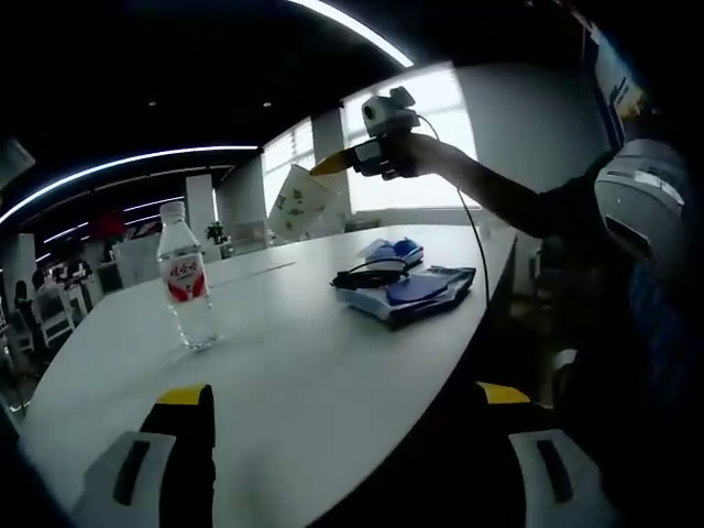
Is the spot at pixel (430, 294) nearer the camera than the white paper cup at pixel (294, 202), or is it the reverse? the white paper cup at pixel (294, 202)
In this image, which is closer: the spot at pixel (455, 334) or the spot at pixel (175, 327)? the spot at pixel (455, 334)
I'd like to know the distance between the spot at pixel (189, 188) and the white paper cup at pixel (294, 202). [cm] 640.8 centimeters
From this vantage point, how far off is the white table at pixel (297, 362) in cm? 21.2 centimeters
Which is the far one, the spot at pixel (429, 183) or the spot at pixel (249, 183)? the spot at pixel (249, 183)
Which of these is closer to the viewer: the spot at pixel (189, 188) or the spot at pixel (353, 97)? the spot at pixel (353, 97)
